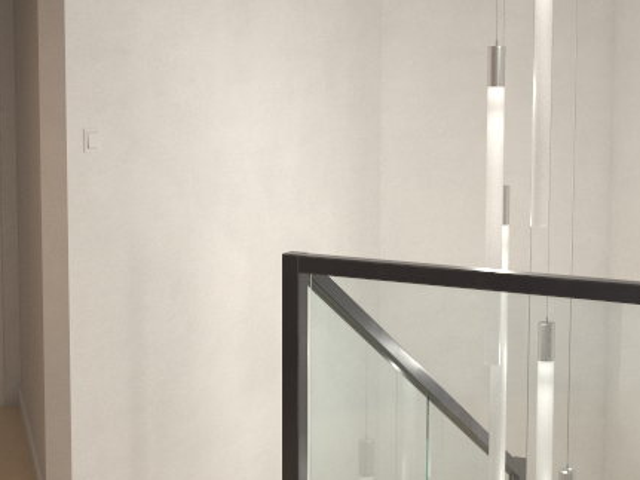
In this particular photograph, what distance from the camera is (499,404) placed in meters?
3.45

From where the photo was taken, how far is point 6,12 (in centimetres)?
570

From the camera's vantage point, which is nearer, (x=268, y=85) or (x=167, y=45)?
(x=167, y=45)

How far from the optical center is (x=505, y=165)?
6429 mm

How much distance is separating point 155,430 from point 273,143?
129 centimetres

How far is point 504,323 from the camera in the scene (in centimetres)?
341

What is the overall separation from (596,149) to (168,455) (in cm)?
284

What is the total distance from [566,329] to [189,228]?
1.95 meters

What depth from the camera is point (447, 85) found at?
6293 millimetres

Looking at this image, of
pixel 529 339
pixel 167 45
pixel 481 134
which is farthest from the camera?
pixel 481 134

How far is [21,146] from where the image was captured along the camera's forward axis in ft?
17.7

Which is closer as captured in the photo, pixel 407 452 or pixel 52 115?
pixel 407 452

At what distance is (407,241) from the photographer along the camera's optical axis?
6.34 metres

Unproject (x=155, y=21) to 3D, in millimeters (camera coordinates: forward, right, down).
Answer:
(4628, -579, -768)

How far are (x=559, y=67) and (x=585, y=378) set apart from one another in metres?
3.38

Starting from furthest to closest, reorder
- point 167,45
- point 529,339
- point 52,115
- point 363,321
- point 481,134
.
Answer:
point 481,134, point 167,45, point 52,115, point 363,321, point 529,339

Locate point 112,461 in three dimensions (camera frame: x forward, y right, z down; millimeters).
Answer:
(4611, -713, 759)

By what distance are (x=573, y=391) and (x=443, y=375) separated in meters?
0.36

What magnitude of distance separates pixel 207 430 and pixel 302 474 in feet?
4.57

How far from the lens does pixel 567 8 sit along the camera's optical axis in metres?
6.41

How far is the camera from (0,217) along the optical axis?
19.0 feet

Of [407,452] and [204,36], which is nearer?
[407,452]

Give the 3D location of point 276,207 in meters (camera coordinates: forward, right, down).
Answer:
(5.45, -0.18, -0.14)
